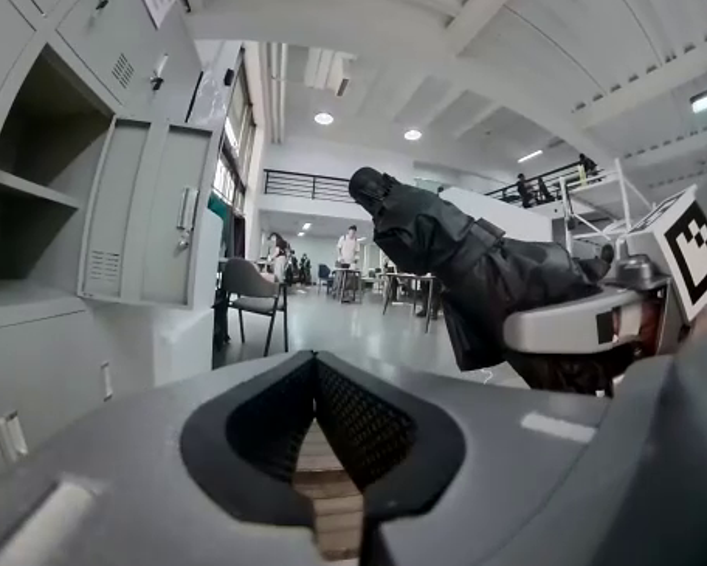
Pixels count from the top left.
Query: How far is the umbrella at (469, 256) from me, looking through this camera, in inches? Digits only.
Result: 6.7
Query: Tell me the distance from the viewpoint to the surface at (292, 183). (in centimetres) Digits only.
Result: 509.6
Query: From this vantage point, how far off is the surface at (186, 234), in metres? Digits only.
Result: 0.400
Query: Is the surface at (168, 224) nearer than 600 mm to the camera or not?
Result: yep
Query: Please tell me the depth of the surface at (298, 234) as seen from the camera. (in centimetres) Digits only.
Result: 569.5
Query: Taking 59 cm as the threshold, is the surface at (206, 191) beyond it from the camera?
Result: nope
